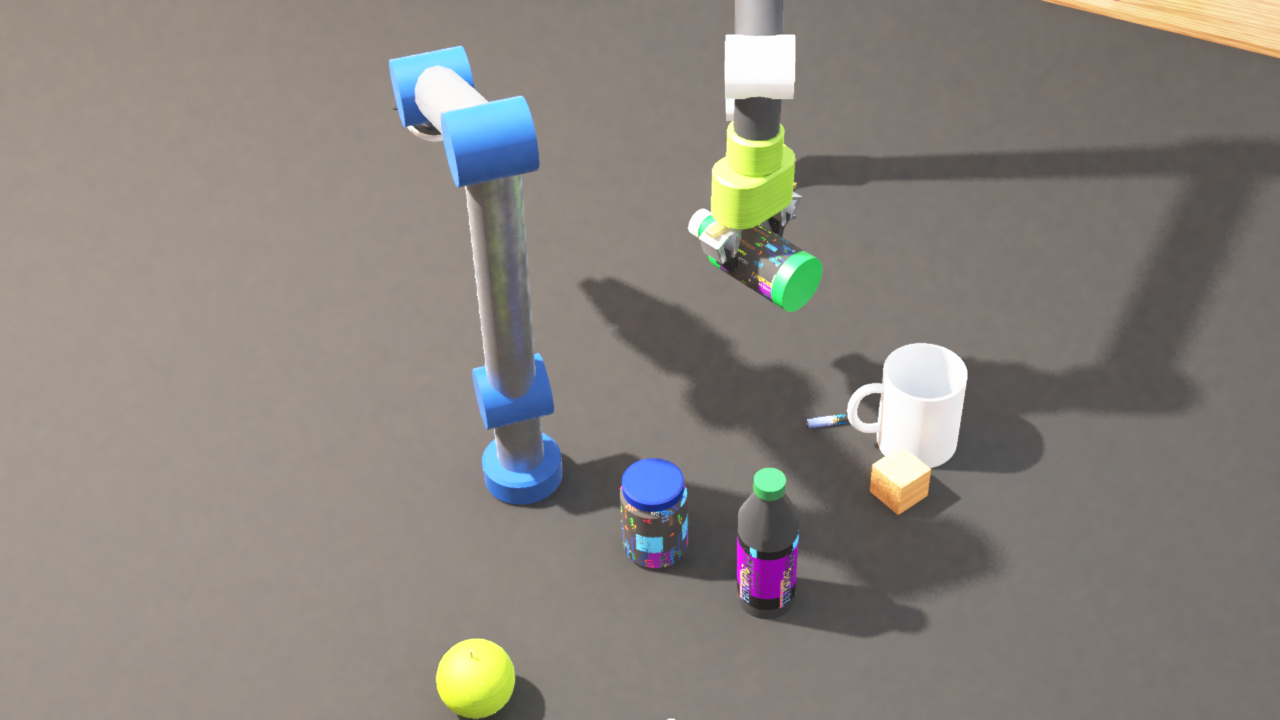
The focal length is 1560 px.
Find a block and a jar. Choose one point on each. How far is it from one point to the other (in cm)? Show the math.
Block: pixel (900, 480), depth ≈ 163.6 cm
Jar: pixel (654, 513), depth ≈ 155.7 cm
Offset in the image plane ≈ 26.0 cm
Depth offset = 163.6 − 155.7 = 7.9 cm
Straight-line distance = √(offset in the image plane² + depth offset²) = √(26.0² + 7.9²) = 27.2 cm
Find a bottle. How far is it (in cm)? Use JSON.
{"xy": [769, 264], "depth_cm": 159.5}
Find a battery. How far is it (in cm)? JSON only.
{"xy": [826, 421], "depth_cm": 175.0}
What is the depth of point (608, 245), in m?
2.00
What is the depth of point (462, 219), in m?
2.05
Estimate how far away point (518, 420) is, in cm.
161.3
